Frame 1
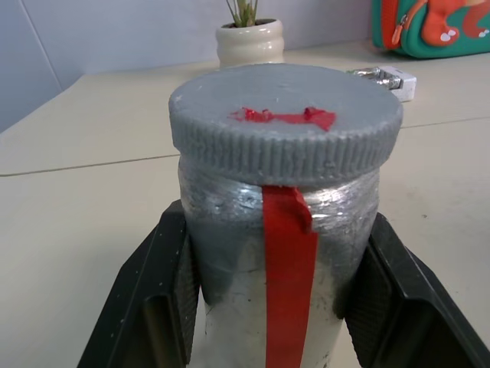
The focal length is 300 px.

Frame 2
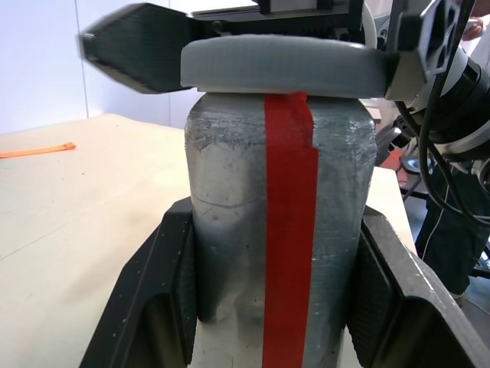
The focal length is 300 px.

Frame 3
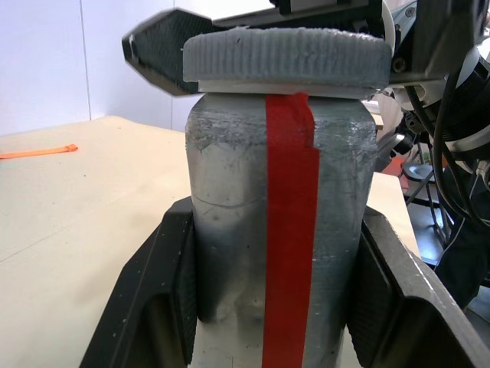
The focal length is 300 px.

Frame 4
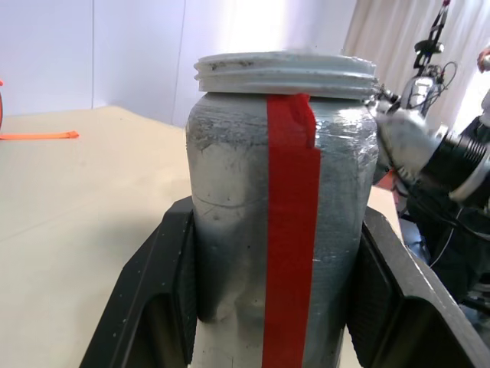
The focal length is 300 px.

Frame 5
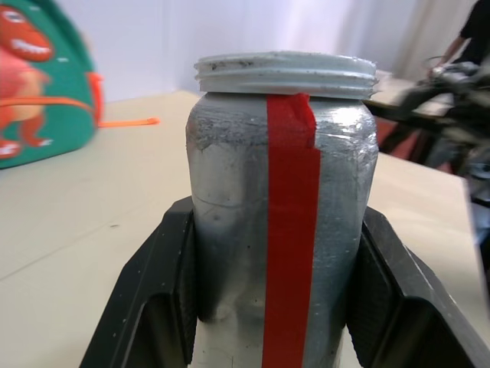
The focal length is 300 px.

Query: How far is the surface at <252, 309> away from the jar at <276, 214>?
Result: 0.9 inches
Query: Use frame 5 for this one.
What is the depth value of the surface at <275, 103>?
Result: 2.4 inches
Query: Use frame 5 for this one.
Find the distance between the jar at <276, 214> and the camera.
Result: 2.4 inches
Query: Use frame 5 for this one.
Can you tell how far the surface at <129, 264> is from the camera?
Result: 2.6 inches
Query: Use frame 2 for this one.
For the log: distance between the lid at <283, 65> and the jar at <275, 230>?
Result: 1.3 inches
